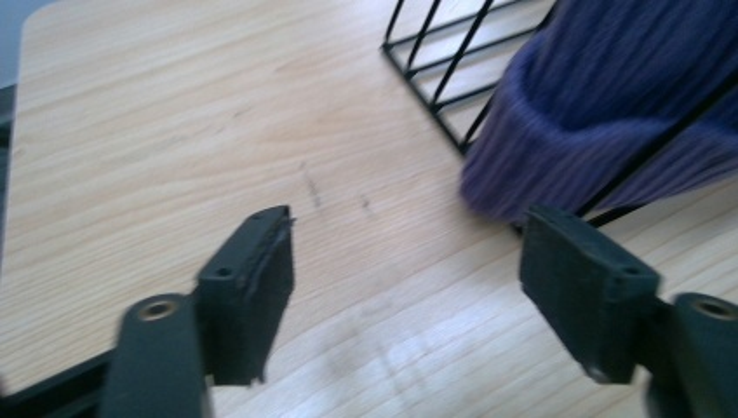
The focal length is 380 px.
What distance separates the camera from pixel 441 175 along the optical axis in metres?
0.188

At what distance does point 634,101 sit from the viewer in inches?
4.41

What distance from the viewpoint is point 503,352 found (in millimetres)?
144

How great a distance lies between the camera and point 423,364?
144mm

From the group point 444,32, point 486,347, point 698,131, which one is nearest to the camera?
point 698,131

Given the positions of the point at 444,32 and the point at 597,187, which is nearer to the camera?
the point at 597,187

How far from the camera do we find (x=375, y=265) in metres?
0.167

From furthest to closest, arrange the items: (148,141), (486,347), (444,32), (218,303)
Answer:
1. (444,32)
2. (148,141)
3. (486,347)
4. (218,303)

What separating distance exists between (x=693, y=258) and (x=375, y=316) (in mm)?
134

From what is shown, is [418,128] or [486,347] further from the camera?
[418,128]

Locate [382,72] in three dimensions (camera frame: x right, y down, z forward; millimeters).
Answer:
(8, -84, 230)

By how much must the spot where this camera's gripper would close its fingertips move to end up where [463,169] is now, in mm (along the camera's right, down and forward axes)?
(30, -24, 45)

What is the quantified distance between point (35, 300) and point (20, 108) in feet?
0.481

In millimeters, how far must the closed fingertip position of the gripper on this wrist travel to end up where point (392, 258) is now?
56

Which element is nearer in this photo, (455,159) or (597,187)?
(597,187)

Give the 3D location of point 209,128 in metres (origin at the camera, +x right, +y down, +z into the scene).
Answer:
(-0.093, -0.047, 0.218)

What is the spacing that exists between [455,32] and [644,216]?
0.156 meters

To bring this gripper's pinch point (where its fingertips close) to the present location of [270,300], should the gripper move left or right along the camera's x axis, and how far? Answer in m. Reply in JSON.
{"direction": "left", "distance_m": 0.031}

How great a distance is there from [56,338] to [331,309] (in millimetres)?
120

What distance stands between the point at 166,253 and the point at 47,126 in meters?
0.136

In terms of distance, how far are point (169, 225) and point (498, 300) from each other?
15.8 centimetres

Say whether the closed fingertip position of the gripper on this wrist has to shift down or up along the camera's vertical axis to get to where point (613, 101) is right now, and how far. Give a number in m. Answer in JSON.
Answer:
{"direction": "up", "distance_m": 0.040}

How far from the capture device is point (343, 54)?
24.2 centimetres

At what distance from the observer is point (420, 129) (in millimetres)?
204

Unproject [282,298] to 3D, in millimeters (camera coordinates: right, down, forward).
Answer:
(-21, 22, 92)

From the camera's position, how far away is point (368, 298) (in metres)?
0.159

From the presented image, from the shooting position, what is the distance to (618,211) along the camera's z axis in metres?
0.168
